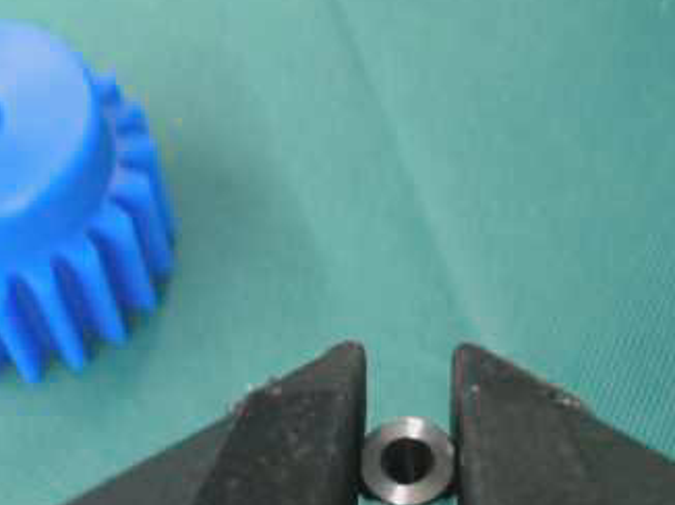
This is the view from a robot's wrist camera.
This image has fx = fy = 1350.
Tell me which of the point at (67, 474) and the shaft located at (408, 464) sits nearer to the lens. shaft located at (408, 464)
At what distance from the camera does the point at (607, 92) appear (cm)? 30.8
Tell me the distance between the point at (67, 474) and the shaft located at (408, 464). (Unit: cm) 13.4
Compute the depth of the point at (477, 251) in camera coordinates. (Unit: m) 0.285
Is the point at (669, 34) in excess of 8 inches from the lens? yes
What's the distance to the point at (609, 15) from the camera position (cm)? 32.1
